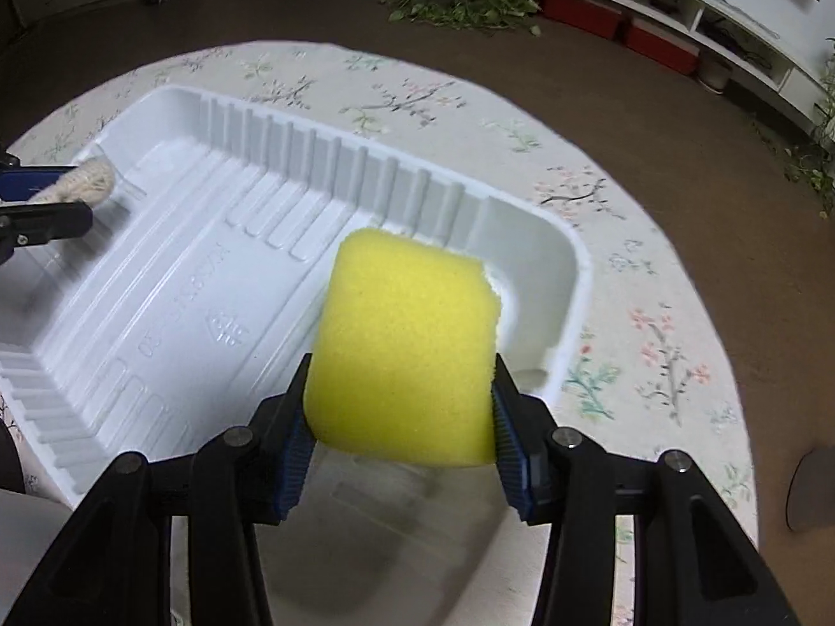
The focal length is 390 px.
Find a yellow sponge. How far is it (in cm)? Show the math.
Pixel: (400, 370)
Endpoints: (318, 333), (494, 363)
Apparent size = sqrt((494 - 318)**2 + (363 - 333)**2) = 179 px
Actual size ~ 5.0 cm
Distance from the camera = focal length * actual size / apparent size = 390 * 5.0 / 179 = 10.9 cm
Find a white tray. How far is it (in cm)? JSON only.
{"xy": [149, 333], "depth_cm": 15.2}
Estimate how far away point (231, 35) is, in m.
1.245
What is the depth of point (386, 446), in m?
0.092
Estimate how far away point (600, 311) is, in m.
0.163
